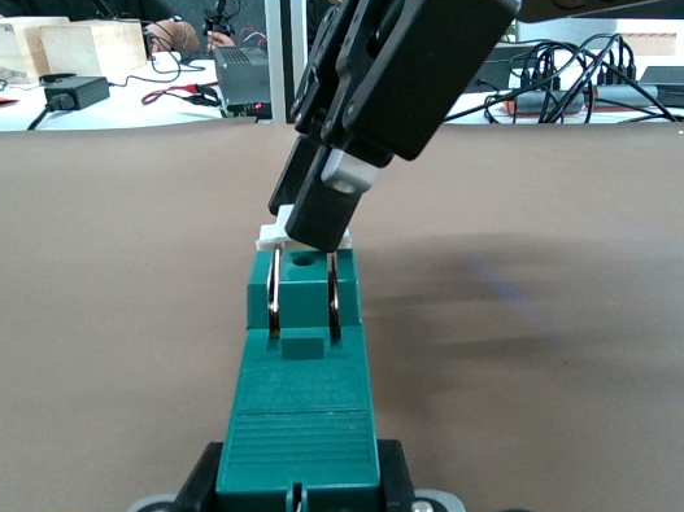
1. Estimate depth: the point at [59, 278]. (in centimeters) Format: JSON
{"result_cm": 27.5}
2. Which sits in front relative to the camera, the point at [600, 319] or the point at [565, 511]? Format: JSON
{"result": "point at [565, 511]"}
3. the depth at the point at [367, 134] in centimeters? Format: JSON
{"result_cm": 15.8}
4. I wonder if the point at [454, 484] is further away from the camera than the point at [66, 210]. Format: JSON
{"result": false}
5. Find the distance between the point at [378, 467] and the camera. (in centimeters) Format: JSON
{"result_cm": 12.7}
